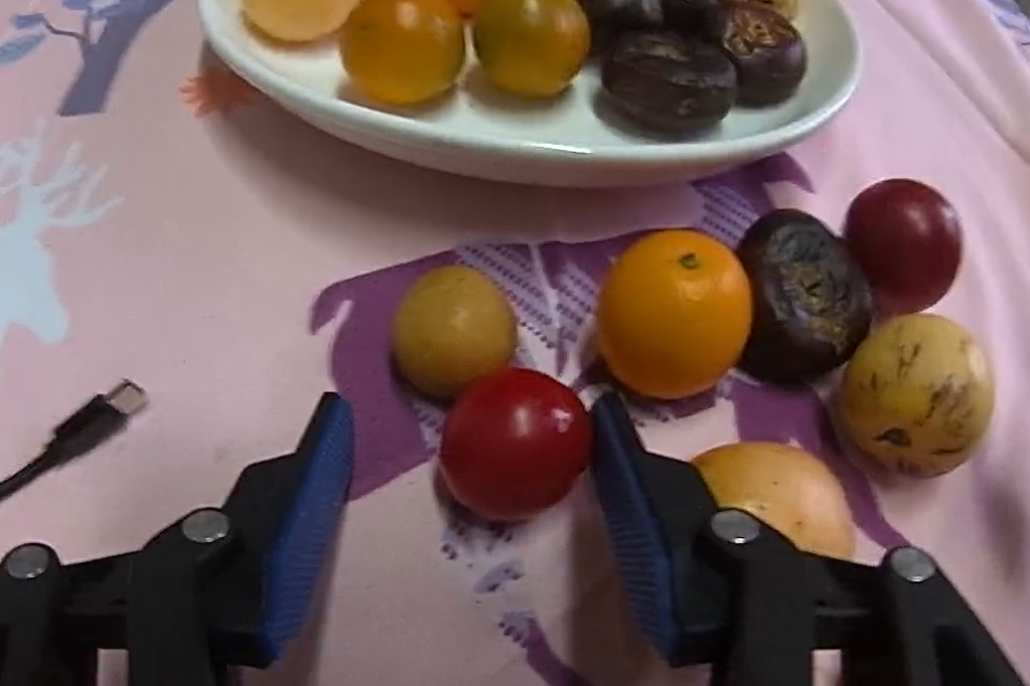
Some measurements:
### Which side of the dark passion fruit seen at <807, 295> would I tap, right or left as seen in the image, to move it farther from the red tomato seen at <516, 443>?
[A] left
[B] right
A

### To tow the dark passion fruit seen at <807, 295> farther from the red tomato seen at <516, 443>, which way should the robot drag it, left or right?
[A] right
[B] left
A

